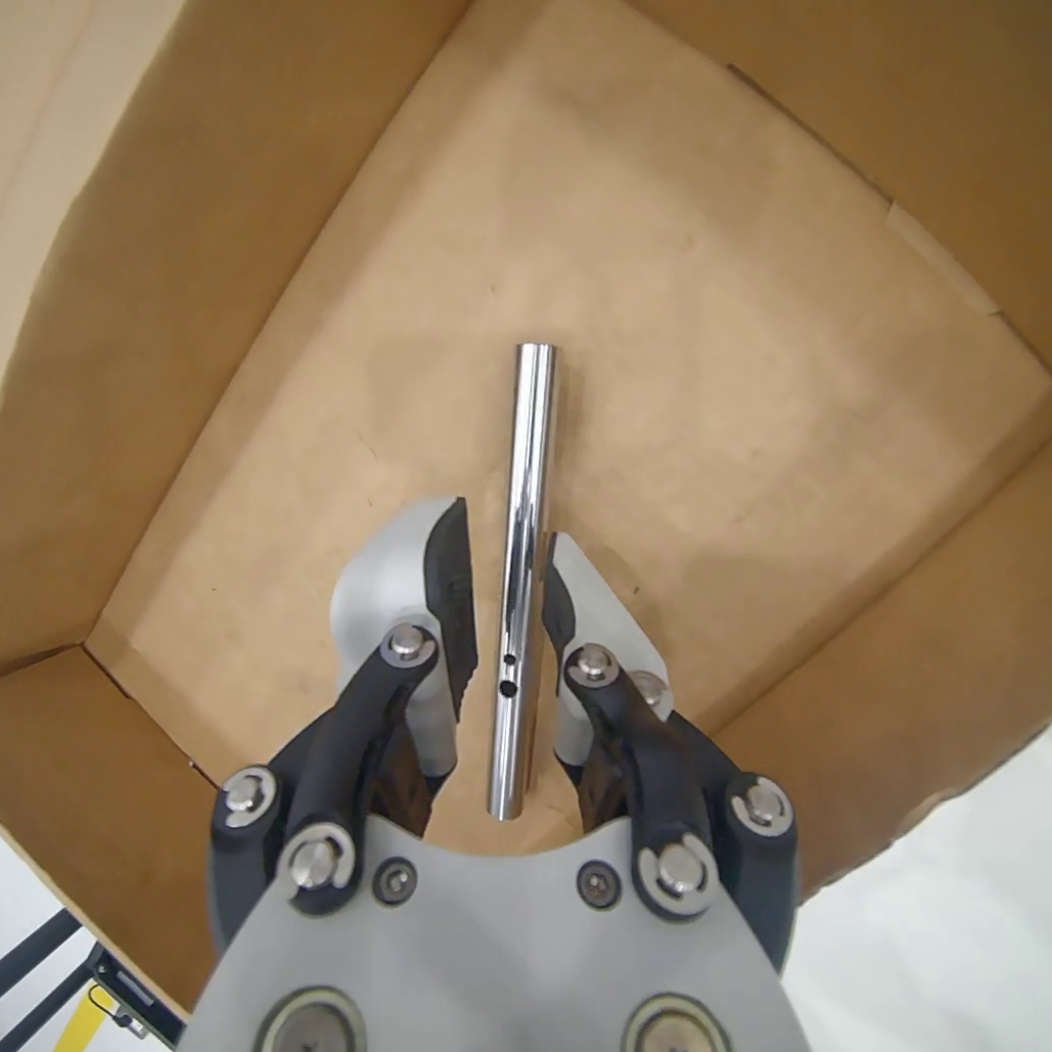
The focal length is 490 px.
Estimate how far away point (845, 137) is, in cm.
11.5
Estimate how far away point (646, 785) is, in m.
0.068
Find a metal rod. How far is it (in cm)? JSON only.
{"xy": [534, 392], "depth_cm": 13.8}
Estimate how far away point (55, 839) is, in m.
0.145
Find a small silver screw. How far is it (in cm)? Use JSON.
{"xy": [315, 856], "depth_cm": 5.9}
